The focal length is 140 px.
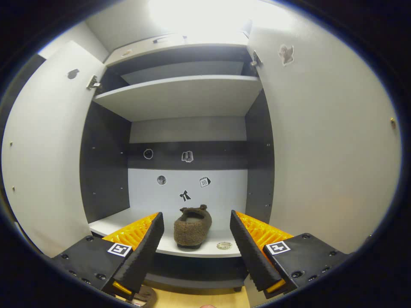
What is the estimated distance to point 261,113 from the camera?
0.319 m

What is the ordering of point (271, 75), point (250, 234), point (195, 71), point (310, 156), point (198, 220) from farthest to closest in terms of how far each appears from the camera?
point (195, 71) → point (198, 220) → point (271, 75) → point (310, 156) → point (250, 234)

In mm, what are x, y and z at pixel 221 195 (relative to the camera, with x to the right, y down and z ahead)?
(60, 170, 476)

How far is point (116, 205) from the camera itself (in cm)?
39.1

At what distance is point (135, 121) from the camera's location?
0.499 meters

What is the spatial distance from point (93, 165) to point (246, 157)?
51.0cm

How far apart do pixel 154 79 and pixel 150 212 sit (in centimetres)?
58.7

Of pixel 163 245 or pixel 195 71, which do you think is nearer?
pixel 163 245

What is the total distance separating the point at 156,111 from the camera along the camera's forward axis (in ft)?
1.411

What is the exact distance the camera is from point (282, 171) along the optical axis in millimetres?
205

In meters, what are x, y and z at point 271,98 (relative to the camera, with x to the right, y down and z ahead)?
(0.130, -0.123, 0.226)

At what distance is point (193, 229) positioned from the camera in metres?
0.244

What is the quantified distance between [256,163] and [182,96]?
300 millimetres

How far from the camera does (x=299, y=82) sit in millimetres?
129

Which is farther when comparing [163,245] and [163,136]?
[163,136]

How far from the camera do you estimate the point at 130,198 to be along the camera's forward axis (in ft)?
1.578

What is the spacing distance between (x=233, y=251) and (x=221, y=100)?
440 millimetres

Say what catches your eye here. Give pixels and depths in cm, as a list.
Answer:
- small round disc [224, 245]: 25.6 cm
